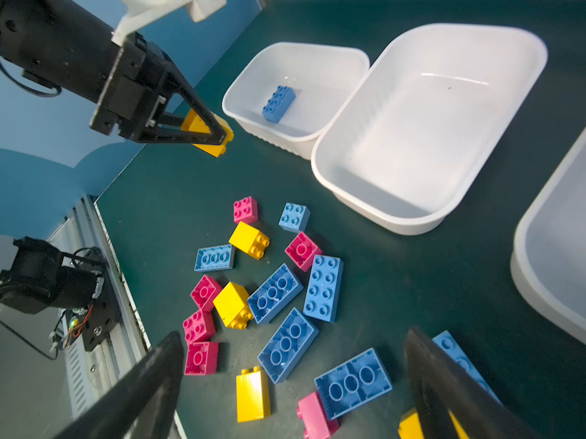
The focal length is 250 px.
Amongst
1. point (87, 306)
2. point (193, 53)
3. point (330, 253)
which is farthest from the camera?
point (193, 53)

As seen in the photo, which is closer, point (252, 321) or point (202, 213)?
point (252, 321)

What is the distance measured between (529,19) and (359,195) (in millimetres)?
329

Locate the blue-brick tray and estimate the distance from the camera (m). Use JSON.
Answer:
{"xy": [277, 136], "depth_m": 0.357}

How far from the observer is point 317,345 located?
279 mm

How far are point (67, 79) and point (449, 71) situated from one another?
0.417 m

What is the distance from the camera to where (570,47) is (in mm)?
290

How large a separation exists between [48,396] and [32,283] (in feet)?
0.623

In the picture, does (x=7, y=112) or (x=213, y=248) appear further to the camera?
(x=7, y=112)

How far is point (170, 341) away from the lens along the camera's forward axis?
0.289 ft

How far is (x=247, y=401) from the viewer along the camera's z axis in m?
0.271

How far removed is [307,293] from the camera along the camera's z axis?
0.283 metres

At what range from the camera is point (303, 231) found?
0.338 metres

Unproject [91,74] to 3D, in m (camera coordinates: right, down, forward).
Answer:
(-0.148, -0.100, 0.172)

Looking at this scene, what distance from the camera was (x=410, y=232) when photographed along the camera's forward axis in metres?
0.265

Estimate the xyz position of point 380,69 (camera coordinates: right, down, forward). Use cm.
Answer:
(11.5, -18.7, 31.6)

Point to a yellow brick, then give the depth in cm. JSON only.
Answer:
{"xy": [214, 150], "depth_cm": 26.0}

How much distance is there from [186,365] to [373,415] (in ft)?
0.697

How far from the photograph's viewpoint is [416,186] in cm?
29.9
